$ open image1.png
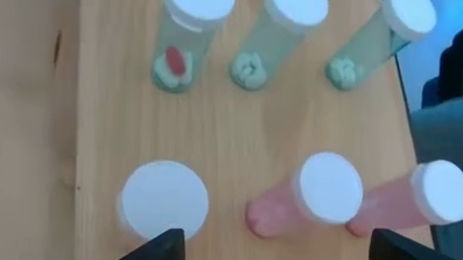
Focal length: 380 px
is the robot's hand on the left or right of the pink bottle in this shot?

Left

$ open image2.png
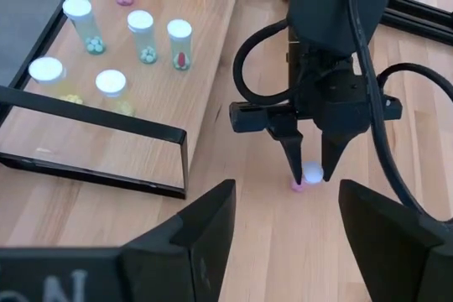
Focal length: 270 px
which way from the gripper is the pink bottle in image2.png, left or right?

Right

